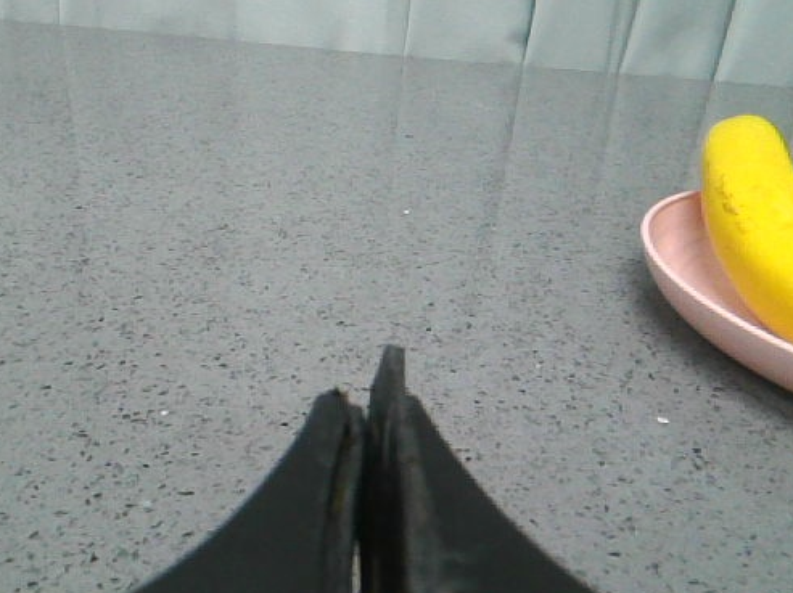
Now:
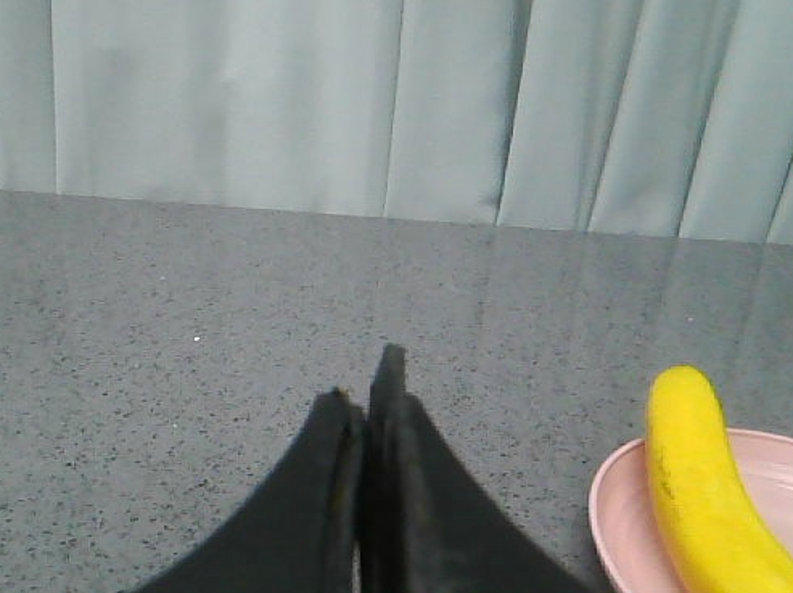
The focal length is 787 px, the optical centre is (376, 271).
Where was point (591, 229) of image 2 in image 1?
[623, 68]
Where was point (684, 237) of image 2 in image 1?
[721, 79]
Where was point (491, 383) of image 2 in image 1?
[525, 171]
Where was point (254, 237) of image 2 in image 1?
[269, 63]
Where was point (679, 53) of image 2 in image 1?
out of view
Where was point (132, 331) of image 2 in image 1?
[143, 120]
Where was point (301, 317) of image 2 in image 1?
[321, 119]
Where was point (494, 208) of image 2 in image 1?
[522, 45]
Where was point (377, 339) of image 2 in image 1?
[402, 138]
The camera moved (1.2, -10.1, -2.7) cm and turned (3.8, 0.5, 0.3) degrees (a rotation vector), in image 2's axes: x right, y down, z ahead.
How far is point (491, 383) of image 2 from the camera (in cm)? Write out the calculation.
Same point in image 1: (525, 171)
Lens distortion: small
With the camera's turn undone = (525, 171) rotated by (-3.8, -0.5, -0.3) degrees = (517, 223)
Parallax in y = 223 − 383 = -160 px
Pixels from centre = 223 − 271 = -48 px
Depth = (focal length × move down − pixels from centre × move ahead) ÷ parallax = (787 × (-10.1) − (-48) × (-2.7)) ÷ (-160) = (-7948.7 − 129.6) ÷ (-160) = -8078.3 ÷ (-160) = 50.5 cm
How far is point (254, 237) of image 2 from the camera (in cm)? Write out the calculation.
Same point in image 1: (269, 63)
Lens distortion: small
With the camera's turn undone = (269, 63) rotated by (-3.8, -0.5, -0.3) degrees = (263, 118)
Parallax in y = 118 − 237 = -119 px
Pixels from centre = 118 − 271 = -153 px
Depth = (focal length × move down − pixels from centre × move ahead) ÷ parallax = (787 × (-10.1) − (-153) × (-2.7)) ÷ (-119) = (-7948.7 − 413.1) ÷ (-119) = -8361.8 ÷ (-119) = 70.3 cm
